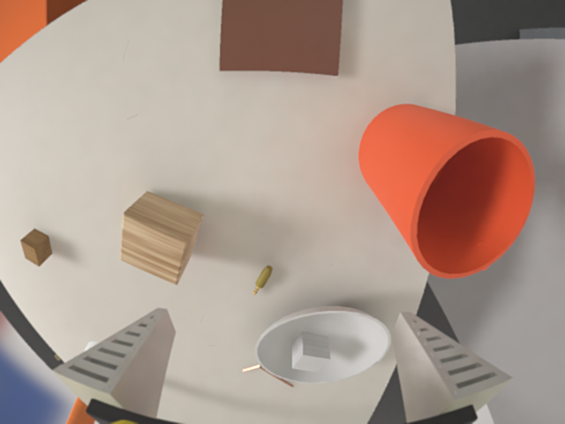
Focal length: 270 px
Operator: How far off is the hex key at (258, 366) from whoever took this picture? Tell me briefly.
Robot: The depth of the hex key at (258, 366) is 31.3 cm.
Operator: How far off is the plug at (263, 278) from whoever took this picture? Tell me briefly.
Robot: The depth of the plug at (263, 278) is 22.9 cm.
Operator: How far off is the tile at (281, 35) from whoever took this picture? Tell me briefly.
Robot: The depth of the tile at (281, 35) is 14.3 cm.
